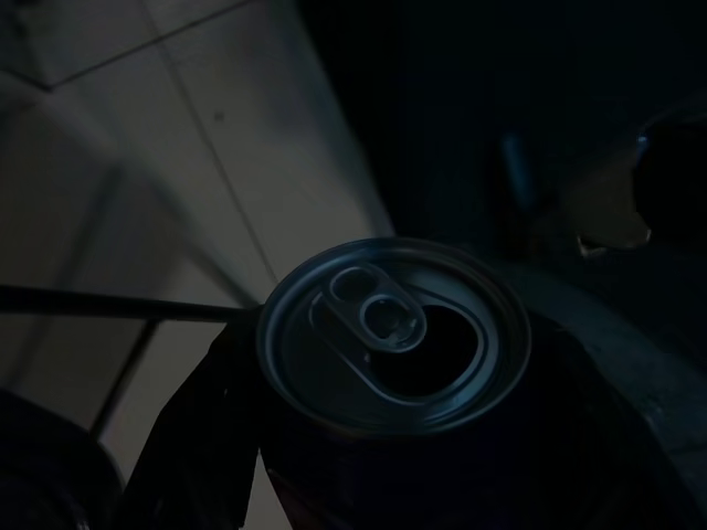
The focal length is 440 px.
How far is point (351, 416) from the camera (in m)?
0.07
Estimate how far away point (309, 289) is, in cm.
8.3
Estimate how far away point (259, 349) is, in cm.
7.5
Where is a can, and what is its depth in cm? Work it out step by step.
Location: (391, 336)
Edge pixels: (257, 337), (530, 337)
Apparent size = 530 − 257 = 273 px
True size ≈ 4.6 cm
Depth = focal length × true size ÷ apparent size = 440 × 4.6 ÷ 273 = 7.4 cm
